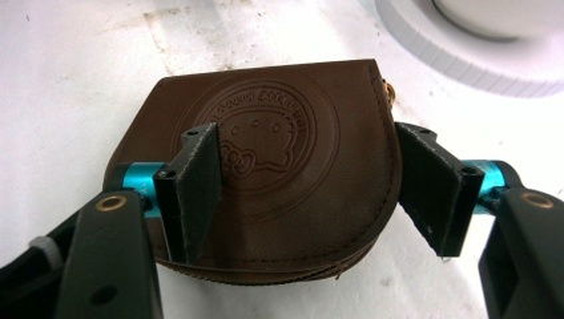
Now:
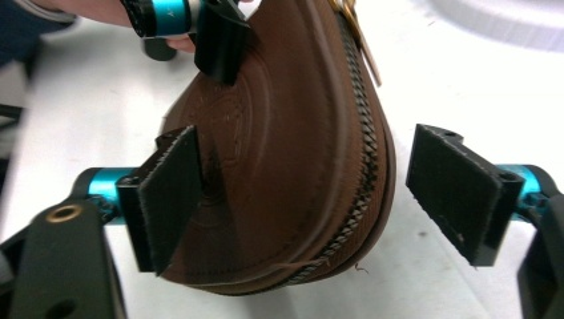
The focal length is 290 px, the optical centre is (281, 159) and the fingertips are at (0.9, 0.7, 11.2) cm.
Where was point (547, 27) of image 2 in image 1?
[460, 60]
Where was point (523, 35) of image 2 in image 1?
[444, 62]
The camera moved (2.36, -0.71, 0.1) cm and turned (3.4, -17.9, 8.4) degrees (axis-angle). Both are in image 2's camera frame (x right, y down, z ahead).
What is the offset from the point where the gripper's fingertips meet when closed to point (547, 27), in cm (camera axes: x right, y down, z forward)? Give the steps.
Match in image 1: (460, 60)
Lens distortion: small
With the camera's turn undone = (460, 60) rotated by (-3.4, 17.9, -8.4) degrees = (591, 14)
Disparity in x = 591 - 547 = 44 px
Pixels from centre = 591 - 281 = 310 px
Depth = (focal length * move right - pixels from centre * move ahead) / disparity = (290 * 2.36 - 310 * 0.1) / 44 = (684.4 - 31) / 44 = 653.4 / 44 = 14.8 cm
Right of the camera = (x - centre x) * depth / focal length = (547 - 281) * 14.8 / 290 = 13.6 cm
Down from the camera = (y - centre y) * depth / focal length = (27 - 159) * 14.8 / 290 = -6.7 cm
Offset = (right, down, depth) - fingertips = (13.6, -6.7, 14.8) - (0.9, 0.7, 11.2) = (12.7, -7.4, 3.6) cm
Would the fingertips close on that exact spot? no
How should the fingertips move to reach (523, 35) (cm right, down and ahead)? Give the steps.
Match in image 1: (444, 62)
Lens distortion: small
With the camera's turn undone = (444, 62) rotated by (-3.4, 17.9, -8.4) degrees = (566, 22)
Disparity in x = 566 - 523 = 43 px
Pixels from centre = 566 - 281 = 285 px
Depth = (focal length * move right - pixels from centre * move ahead) / disparity = (290 * 2.36 - 285 * 0.1) / 43 = (684.4 - 28.5) / 43 = 655.9 / 43 = 15.3 cm
Right of the camera = (x - centre x) * depth / focal length = (523 - 281) * 15.3 / 290 = 12.8 cm
Down from the camera = (y - centre y) * depth / focal length = (35 - 159) * 15.3 / 290 = -6.5 cm
Offset = (right, down, depth) - fingertips = (12.8, -6.5, 15.3) - (0.9, 0.7, 11.2) = (11.9, -7.2, 4.1) cm
Would the fingertips close on that exact spot? no
